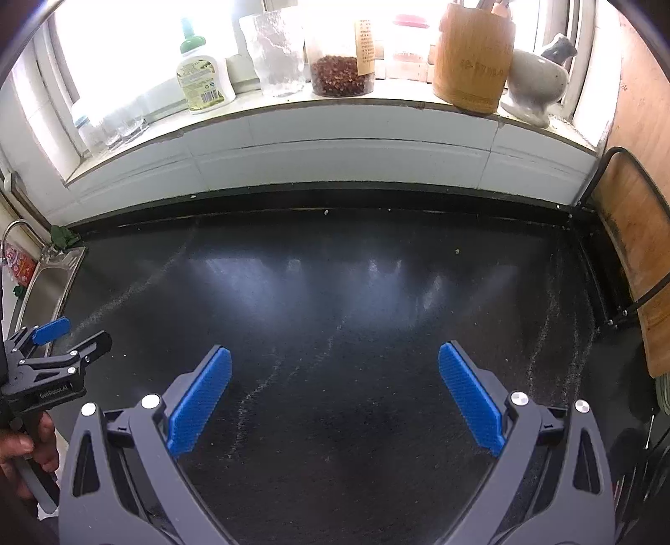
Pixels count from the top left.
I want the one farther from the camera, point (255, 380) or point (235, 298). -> point (235, 298)
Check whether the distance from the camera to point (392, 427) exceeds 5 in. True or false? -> true
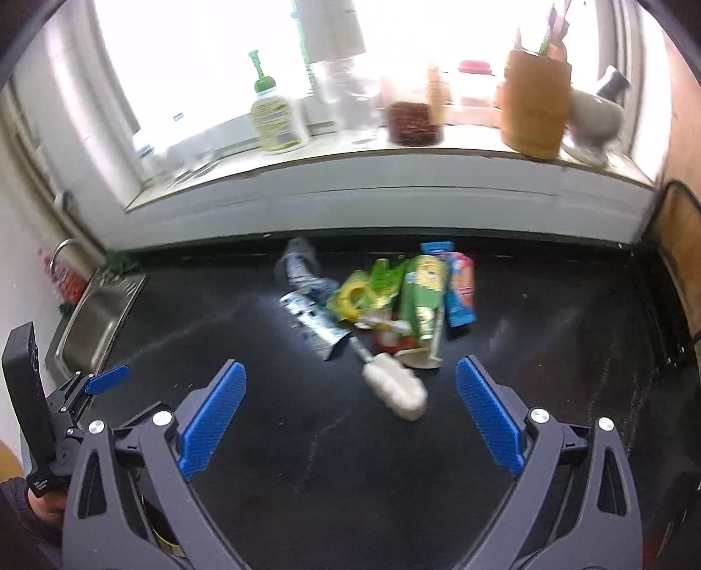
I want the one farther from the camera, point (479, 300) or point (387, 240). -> point (387, 240)
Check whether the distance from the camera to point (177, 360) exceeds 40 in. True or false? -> false
